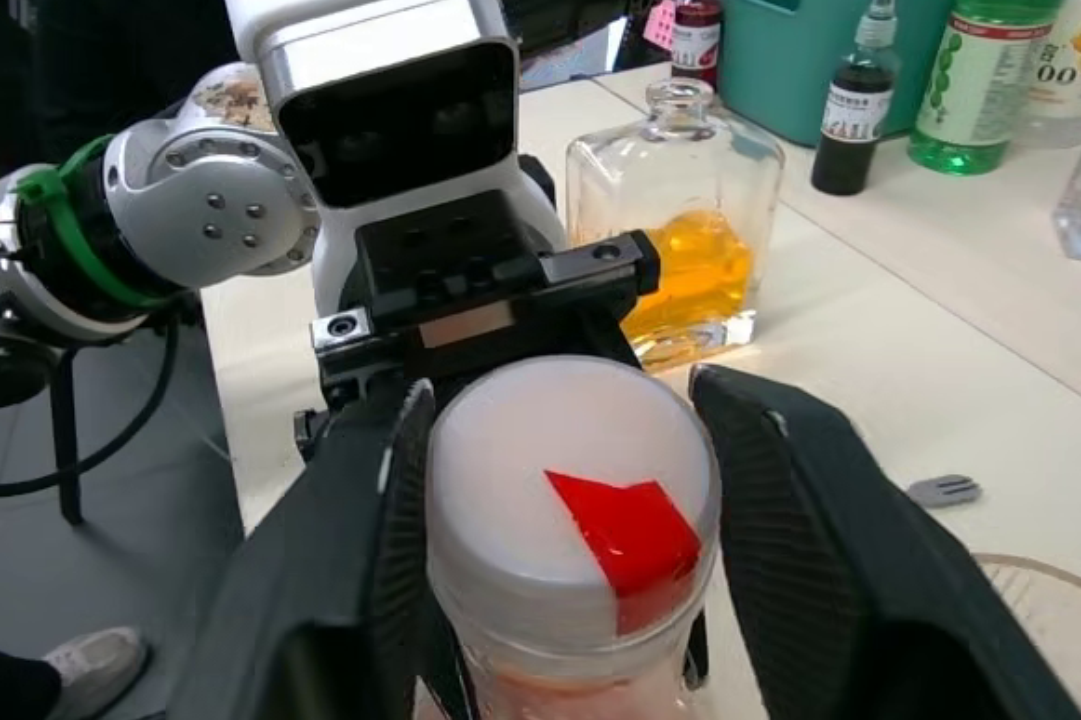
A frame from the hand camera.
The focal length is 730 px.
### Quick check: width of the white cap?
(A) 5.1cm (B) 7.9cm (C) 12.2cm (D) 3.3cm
D

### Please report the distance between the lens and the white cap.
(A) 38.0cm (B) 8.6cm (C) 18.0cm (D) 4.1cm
B

